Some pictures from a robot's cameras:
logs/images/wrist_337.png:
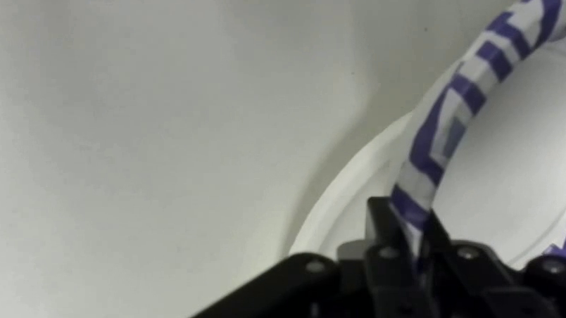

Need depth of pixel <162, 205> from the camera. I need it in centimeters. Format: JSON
{"result_cm": 21.2}
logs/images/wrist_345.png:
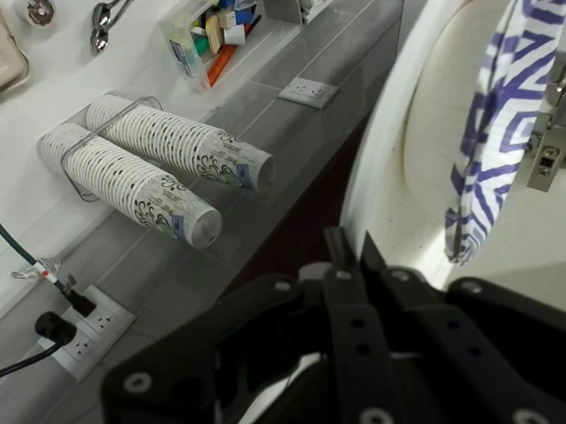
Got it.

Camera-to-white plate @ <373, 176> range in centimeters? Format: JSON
{"result_cm": 15.2}
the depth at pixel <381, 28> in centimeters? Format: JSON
{"result_cm": 102.7}
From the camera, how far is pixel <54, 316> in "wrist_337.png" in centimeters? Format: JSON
{"result_cm": 20.5}
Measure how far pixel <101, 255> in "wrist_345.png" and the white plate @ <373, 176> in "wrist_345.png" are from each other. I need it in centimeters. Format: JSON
{"result_cm": 69.8}
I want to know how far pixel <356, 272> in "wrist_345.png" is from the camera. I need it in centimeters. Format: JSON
{"result_cm": 13.4}
